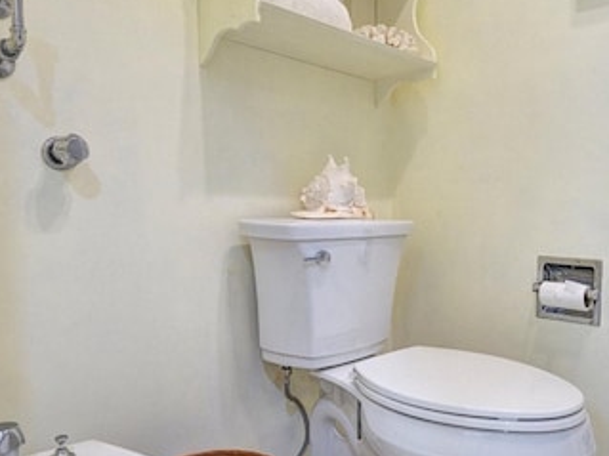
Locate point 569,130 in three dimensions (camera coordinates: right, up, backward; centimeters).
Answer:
(65, 24, -123)

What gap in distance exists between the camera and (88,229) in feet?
3.54

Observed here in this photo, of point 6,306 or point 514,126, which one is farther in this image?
point 514,126

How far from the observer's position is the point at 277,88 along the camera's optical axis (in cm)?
136

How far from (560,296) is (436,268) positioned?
403 mm

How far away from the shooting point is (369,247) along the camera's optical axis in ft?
4.13

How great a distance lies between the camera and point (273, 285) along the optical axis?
4.02 ft

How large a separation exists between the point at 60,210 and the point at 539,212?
1.07 meters

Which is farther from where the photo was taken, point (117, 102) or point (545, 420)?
point (117, 102)

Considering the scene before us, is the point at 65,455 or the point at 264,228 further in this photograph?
the point at 264,228

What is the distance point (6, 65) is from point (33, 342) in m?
0.48

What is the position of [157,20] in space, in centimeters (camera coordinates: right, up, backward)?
(-30, 43, -117)

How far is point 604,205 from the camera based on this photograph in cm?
117

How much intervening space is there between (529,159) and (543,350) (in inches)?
19.2

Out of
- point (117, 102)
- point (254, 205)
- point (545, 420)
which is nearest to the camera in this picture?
point (545, 420)

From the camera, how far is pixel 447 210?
148cm

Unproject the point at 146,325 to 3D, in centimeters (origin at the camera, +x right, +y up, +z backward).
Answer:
(-32, -20, -115)

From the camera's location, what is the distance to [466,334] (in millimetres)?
1436

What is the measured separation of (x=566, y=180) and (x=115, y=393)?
1114mm

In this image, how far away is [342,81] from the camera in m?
1.52

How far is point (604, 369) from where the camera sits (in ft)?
3.86

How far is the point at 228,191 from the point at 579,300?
0.85 meters

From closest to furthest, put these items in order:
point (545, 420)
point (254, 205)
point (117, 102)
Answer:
point (545, 420)
point (117, 102)
point (254, 205)
